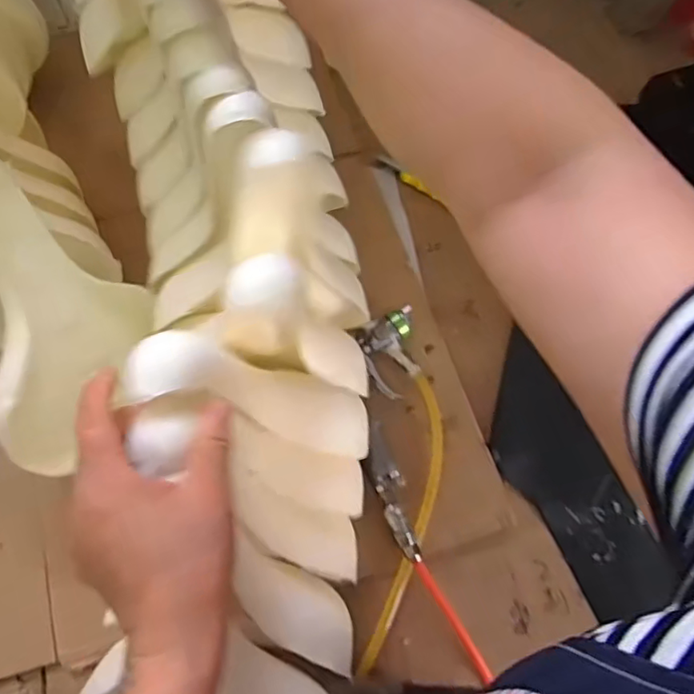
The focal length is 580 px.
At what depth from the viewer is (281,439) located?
0.408 meters

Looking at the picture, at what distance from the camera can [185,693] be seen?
0.252 metres

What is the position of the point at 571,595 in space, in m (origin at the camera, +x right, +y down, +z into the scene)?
(0.193, 0.222, 0.581)

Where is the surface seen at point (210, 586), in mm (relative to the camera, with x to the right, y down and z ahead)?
(-67, 109, 270)

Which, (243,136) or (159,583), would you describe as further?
(243,136)

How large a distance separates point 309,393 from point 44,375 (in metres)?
0.218

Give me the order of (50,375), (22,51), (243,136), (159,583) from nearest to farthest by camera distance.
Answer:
(159,583)
(243,136)
(50,375)
(22,51)

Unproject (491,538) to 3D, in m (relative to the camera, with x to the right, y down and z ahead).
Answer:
(0.123, 0.173, 0.577)

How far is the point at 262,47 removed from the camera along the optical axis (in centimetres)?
52.5

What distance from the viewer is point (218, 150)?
0.371 m

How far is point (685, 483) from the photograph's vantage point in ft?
0.671

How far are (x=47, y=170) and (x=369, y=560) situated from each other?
1.599 feet

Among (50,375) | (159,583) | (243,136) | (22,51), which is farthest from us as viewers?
(22,51)

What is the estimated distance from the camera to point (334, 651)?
0.438 metres

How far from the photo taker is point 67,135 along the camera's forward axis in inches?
26.71

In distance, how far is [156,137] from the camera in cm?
50.3

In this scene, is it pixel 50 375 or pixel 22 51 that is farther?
pixel 22 51

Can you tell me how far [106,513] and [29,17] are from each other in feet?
1.955

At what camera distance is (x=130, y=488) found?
10.93 inches

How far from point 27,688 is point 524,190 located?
57.3 centimetres

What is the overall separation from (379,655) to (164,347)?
37.5cm

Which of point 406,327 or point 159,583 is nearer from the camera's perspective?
point 159,583

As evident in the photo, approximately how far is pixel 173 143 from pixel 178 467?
32.9 cm
